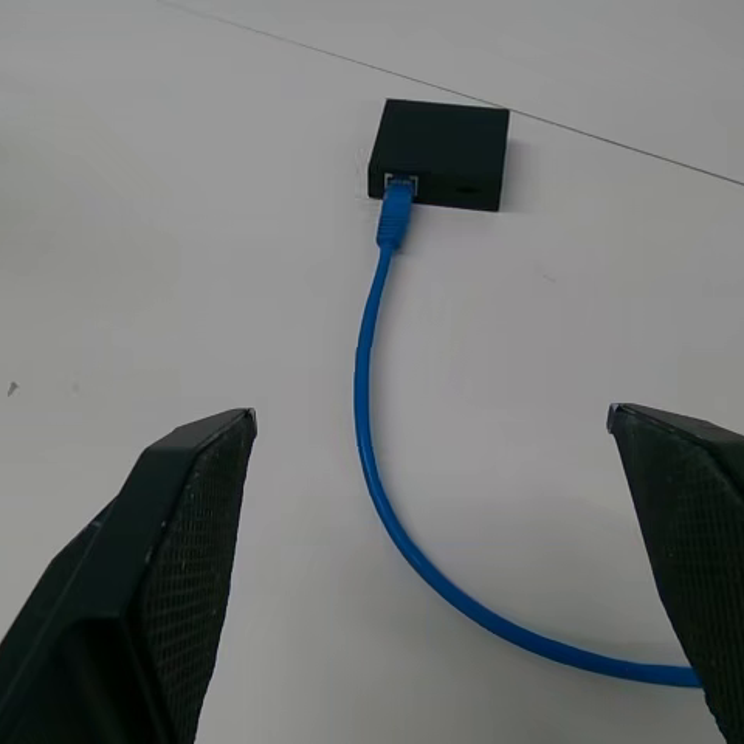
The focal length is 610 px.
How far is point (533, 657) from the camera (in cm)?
16.5
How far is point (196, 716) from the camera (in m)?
0.072
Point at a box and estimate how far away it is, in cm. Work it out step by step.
Position in the image: (440, 154)
Endpoints: (374, 147), (504, 161)
Span in the image = sqrt((504 - 374)**2 + (161 - 147)**2) = 131 px
True span ~ 5.7 cm
Depth = focal length * true span / span in the image = 610 * 5.7 / 131 = 26.5 cm
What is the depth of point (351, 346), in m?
0.243
